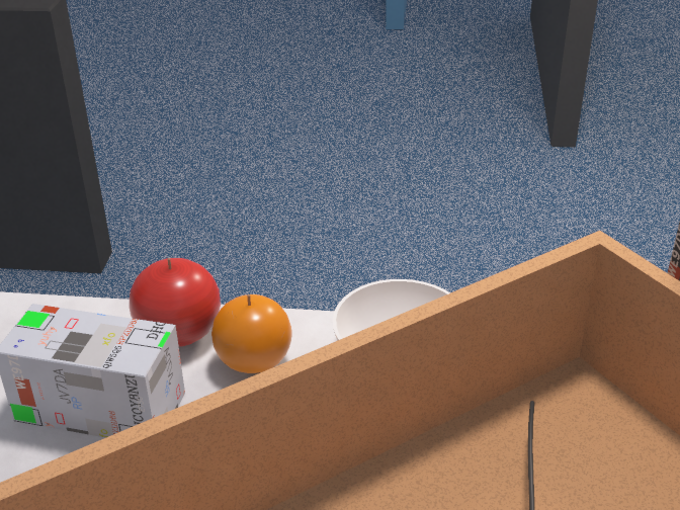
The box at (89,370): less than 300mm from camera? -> no
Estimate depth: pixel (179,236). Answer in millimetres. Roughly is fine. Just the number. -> 2085
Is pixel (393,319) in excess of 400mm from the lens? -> yes
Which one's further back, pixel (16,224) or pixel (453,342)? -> pixel (16,224)
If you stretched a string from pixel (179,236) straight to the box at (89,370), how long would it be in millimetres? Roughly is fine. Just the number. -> 1402
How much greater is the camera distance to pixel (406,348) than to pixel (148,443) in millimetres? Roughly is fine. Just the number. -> 93
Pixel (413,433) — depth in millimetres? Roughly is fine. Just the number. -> 732
